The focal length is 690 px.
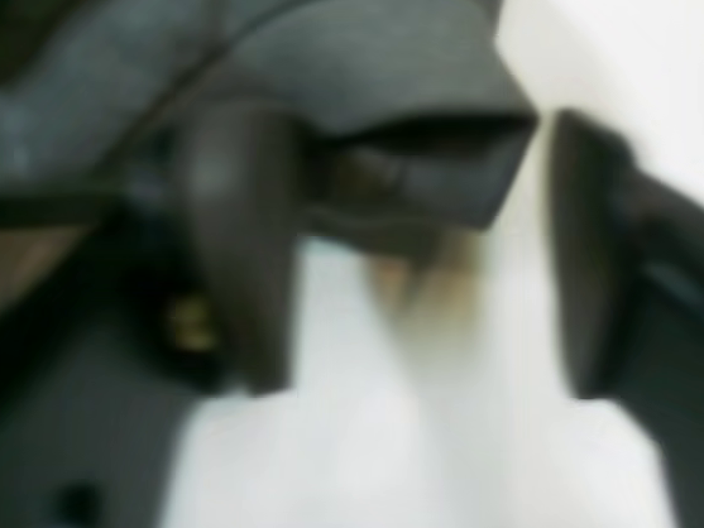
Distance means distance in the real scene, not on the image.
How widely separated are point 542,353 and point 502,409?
14 mm

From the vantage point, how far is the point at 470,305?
139 millimetres

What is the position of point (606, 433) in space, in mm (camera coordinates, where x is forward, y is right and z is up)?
(141, 53, -35)

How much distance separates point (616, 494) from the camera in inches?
5.64

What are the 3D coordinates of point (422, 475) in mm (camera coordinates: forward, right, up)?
(147, 15, -44)

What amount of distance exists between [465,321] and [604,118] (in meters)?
0.05

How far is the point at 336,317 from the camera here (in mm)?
143

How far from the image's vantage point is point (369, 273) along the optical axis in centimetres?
14.0

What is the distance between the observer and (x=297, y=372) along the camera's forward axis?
0.15 metres

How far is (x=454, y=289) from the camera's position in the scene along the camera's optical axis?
13.9cm

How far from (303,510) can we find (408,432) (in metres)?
0.03

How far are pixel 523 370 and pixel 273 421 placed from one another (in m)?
0.05

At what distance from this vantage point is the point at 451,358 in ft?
0.46

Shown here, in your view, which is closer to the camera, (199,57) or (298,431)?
(199,57)

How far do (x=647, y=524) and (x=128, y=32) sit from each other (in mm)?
137

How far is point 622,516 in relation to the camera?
0.472 ft

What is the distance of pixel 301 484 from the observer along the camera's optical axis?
5.90 inches

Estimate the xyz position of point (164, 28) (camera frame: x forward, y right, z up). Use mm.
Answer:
(108, -29, 37)

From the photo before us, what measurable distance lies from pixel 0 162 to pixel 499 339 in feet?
0.31
